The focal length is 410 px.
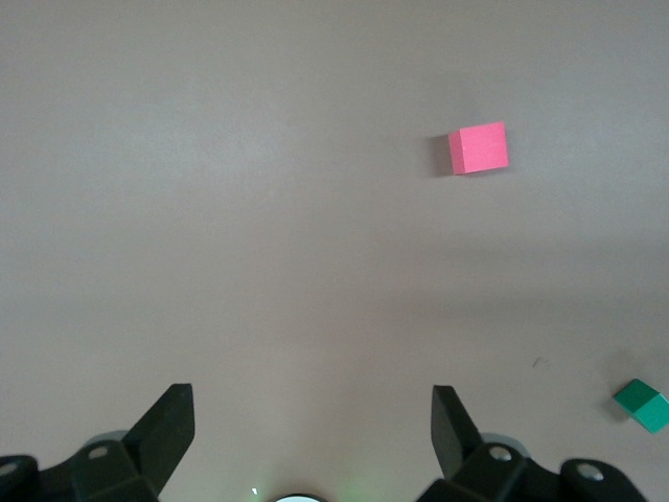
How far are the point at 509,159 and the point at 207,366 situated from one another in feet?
1.880

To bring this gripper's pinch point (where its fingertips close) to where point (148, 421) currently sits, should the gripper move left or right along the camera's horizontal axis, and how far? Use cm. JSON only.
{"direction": "left", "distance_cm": 4.6}

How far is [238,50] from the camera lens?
58.1cm

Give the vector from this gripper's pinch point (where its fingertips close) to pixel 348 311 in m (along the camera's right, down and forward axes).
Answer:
(0.027, 0.026, 0.477)

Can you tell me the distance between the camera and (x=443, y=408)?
134 mm

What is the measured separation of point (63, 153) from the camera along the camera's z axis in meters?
0.609

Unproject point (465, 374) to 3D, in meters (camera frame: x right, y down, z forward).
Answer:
(0.208, 0.194, 0.656)

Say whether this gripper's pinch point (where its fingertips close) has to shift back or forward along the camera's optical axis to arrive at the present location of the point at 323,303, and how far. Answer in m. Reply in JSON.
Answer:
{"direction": "forward", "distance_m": 0.476}

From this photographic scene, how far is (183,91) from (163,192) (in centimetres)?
15.3

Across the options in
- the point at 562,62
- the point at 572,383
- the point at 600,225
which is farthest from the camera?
the point at 572,383

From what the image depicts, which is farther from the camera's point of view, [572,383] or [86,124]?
[572,383]

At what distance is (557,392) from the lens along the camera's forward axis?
0.658 meters

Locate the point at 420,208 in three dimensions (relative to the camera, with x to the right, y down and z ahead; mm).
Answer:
(125, -71, 613)

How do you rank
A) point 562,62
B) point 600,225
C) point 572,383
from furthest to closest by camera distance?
point 572,383, point 600,225, point 562,62

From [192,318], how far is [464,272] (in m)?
0.436

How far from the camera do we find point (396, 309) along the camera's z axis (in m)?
0.640

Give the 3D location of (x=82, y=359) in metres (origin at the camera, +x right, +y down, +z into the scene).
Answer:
(-0.422, 0.171, 0.663)

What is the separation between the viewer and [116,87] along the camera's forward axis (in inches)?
23.30

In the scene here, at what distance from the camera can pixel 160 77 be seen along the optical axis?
23.17 inches

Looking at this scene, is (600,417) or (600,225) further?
(600,417)

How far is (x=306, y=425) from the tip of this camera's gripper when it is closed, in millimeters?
559

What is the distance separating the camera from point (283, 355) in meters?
0.656

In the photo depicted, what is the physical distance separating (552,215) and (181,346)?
2.028ft

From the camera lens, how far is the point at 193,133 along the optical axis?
1.971ft

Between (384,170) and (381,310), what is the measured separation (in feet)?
0.706

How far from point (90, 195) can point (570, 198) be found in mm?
731

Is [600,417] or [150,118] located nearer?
[150,118]
